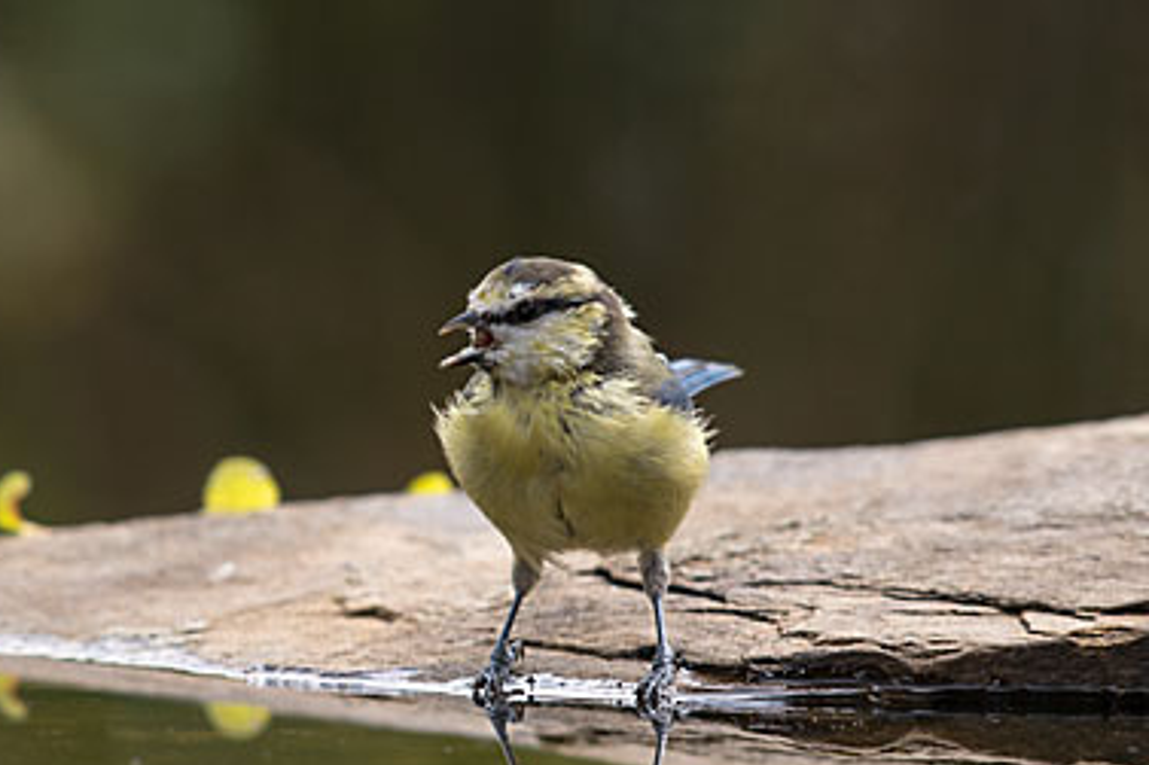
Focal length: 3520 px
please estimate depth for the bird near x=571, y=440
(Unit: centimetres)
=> It's roughly 62.7 cm from the lens.
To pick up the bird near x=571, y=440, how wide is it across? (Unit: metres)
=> Roughly 0.055 m.
